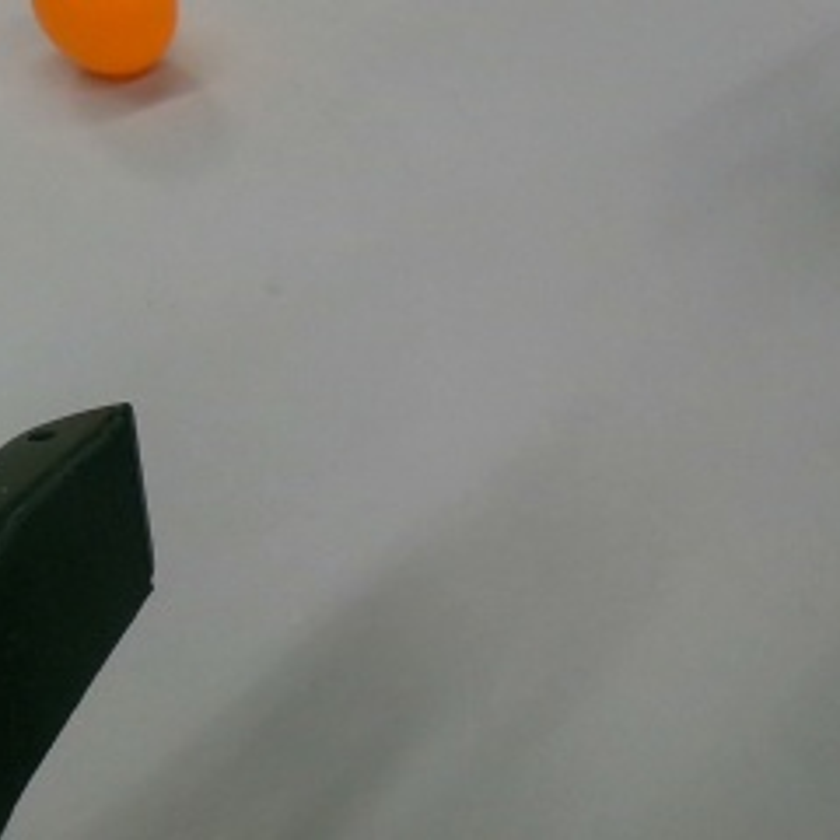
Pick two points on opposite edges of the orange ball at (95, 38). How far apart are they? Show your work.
Real size ≈ 3.2 cm
Edge pixels: (50, 38), (169, 38)
Apparent size = 169 - 50 = 119 px
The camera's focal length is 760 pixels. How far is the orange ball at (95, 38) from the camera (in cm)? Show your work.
Distance from the camera = focal length * real size / apparent size = 760 * 3.2 / 119 = 20.4 cm
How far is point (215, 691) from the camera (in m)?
0.139
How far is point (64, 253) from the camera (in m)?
0.192
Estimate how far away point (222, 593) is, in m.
0.149
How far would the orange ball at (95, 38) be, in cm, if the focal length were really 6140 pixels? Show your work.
Distance from the camera = focal length * real size / apparent size = 6140 * 3.2 / 119 = 165.1 cm
